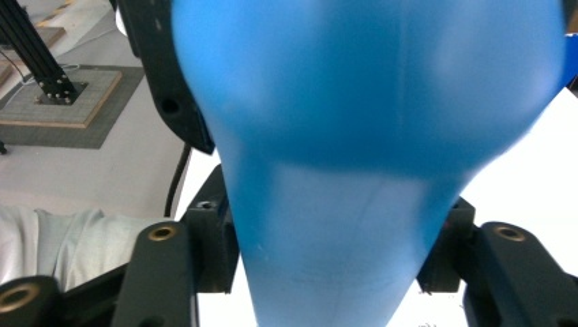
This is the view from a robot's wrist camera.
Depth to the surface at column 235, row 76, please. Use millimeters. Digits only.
40
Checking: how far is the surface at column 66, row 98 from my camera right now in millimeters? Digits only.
1417
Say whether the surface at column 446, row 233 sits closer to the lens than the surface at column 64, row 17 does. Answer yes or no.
Yes
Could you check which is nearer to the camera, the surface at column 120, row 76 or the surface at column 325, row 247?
surface at column 325, row 247
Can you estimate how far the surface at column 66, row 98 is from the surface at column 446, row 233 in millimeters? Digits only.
1773
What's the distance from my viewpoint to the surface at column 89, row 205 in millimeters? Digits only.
1092
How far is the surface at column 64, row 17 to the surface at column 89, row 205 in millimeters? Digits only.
1734
